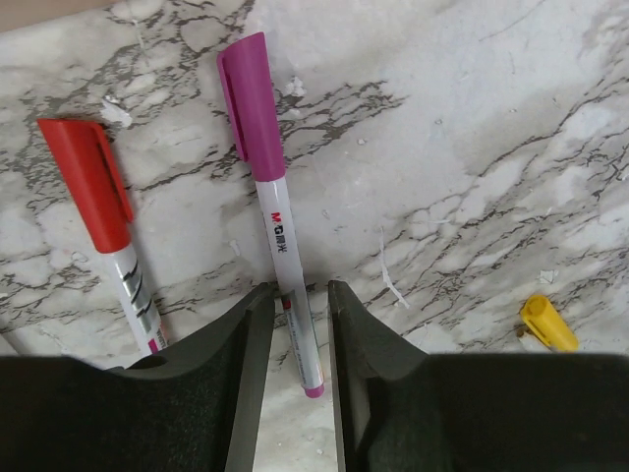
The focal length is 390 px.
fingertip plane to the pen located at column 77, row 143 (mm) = 8
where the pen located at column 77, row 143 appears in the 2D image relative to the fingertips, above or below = above
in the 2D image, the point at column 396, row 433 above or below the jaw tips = below
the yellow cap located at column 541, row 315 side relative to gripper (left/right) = right
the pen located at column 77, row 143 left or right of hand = left
